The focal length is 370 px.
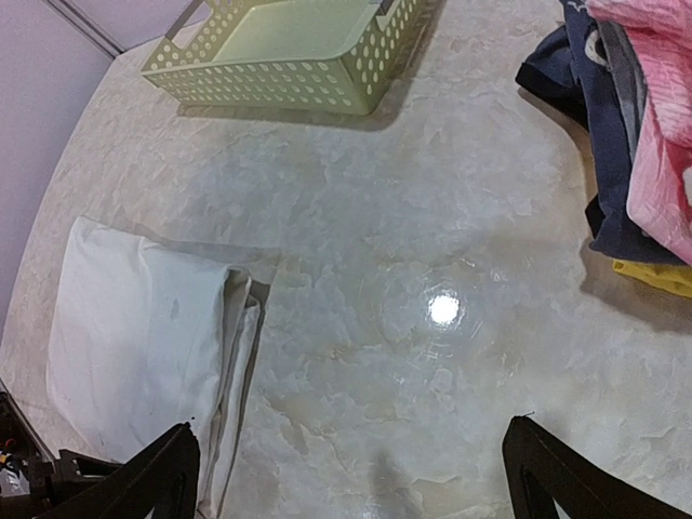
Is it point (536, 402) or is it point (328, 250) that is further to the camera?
point (328, 250)

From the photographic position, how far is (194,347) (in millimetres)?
265

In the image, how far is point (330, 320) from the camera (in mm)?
262

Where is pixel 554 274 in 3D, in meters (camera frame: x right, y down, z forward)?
(0.135, 0.010, 0.216)

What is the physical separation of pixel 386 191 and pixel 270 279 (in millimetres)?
114

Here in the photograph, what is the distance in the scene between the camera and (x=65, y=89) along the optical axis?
0.565 m

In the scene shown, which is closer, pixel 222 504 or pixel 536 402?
pixel 536 402

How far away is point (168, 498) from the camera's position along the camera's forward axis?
7.6 centimetres

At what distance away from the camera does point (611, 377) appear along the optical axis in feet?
0.598

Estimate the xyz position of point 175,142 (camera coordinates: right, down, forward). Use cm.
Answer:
(-20.9, -14.0, 40.0)

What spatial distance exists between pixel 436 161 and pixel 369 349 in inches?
5.81

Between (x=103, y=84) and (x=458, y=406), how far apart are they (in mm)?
820

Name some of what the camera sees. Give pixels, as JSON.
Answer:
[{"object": "basket", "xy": [293, 55]}]

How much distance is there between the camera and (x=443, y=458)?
206 millimetres

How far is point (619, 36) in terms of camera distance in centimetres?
13.4

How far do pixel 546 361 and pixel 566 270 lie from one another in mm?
60

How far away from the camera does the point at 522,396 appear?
201 mm

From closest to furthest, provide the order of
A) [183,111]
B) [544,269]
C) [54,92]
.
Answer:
[544,269], [183,111], [54,92]
